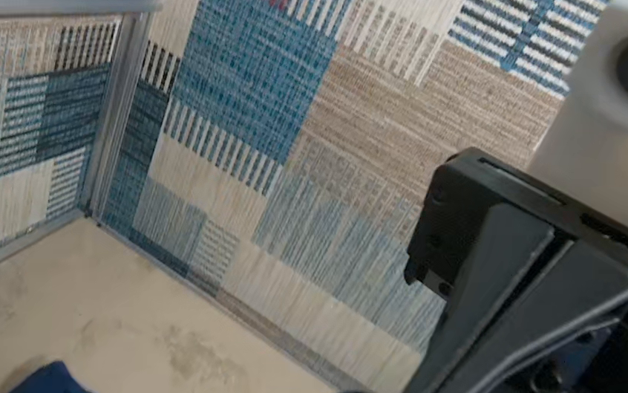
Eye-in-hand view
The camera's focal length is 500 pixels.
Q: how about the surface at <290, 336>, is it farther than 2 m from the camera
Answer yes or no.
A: No.
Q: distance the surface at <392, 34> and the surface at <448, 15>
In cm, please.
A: 7.0 cm.
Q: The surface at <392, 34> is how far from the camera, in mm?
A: 665 mm.
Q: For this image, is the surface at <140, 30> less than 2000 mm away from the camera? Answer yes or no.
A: Yes.
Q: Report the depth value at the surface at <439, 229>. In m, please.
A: 0.203 m.
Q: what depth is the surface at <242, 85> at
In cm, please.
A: 75.2 cm.
